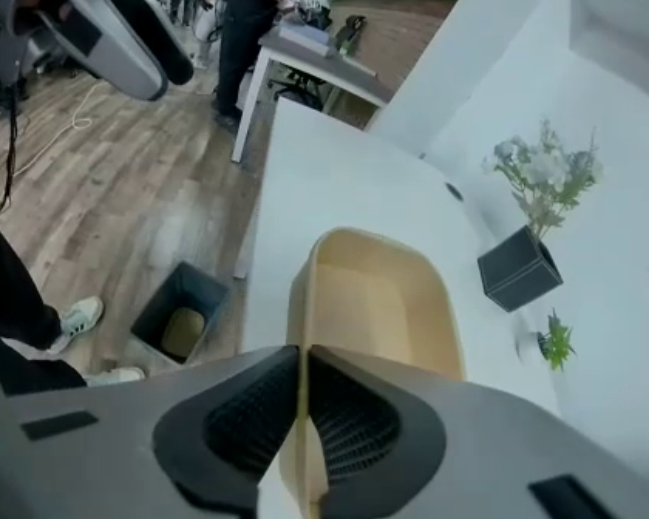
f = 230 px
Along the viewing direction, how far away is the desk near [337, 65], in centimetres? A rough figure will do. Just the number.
113
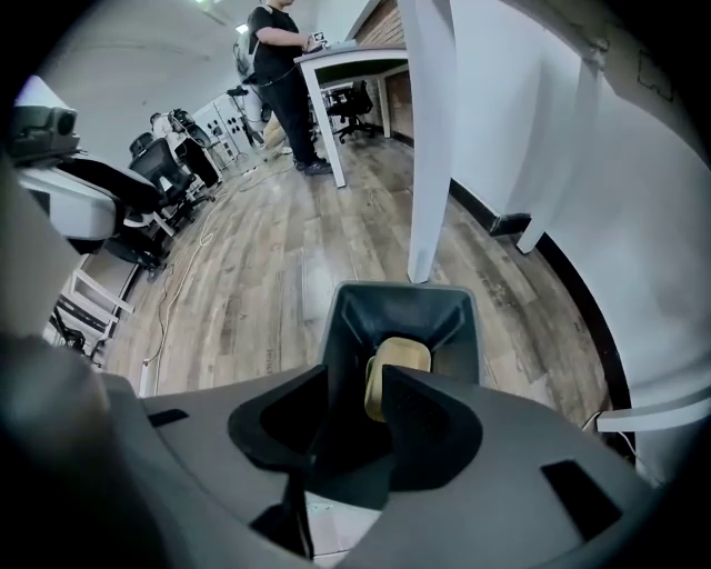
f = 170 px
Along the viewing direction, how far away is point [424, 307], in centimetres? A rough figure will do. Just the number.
24
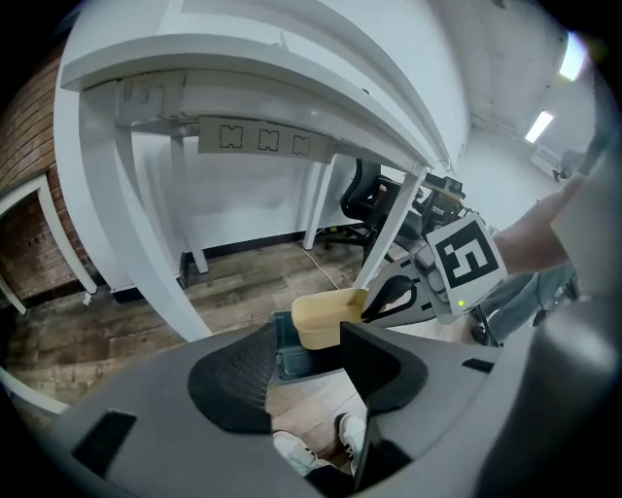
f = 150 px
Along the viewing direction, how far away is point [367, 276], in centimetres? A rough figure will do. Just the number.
71
